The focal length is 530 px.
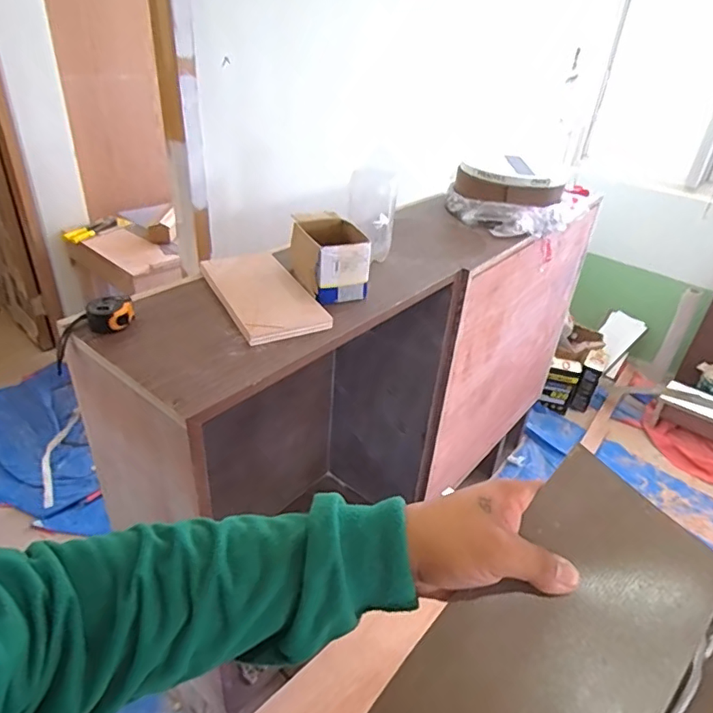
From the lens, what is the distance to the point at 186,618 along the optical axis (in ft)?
1.076

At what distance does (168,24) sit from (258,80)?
0.774 ft

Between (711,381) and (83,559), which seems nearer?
(83,559)

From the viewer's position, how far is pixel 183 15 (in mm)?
1077

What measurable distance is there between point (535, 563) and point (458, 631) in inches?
2.52

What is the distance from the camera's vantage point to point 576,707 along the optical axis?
294 millimetres

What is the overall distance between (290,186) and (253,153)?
14.1cm

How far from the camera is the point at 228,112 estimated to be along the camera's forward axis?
125.7 centimetres

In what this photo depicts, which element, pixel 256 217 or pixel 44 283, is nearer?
pixel 256 217

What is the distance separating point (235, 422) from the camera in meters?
1.248

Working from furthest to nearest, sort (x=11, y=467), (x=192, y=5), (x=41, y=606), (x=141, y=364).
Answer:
1. (x=11, y=467)
2. (x=192, y=5)
3. (x=141, y=364)
4. (x=41, y=606)

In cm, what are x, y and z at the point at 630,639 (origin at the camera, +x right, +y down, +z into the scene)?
(16.3, 16.8, 31.5)

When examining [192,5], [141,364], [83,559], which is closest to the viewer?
[83,559]

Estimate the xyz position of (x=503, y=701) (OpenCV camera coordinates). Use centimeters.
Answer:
(8.4, 19.7, 30.3)

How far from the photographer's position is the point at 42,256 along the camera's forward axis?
2485mm

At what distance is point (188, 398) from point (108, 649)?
15.46 inches

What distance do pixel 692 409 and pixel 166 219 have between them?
96.73 inches

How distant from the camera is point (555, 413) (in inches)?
96.58

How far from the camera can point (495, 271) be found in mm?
1208

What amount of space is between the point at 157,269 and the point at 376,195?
52.63 inches

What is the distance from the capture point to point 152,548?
0.341 meters

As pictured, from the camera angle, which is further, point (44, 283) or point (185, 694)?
point (44, 283)

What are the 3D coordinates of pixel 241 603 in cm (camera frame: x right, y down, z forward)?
(-7.1, 15.4, 33.1)
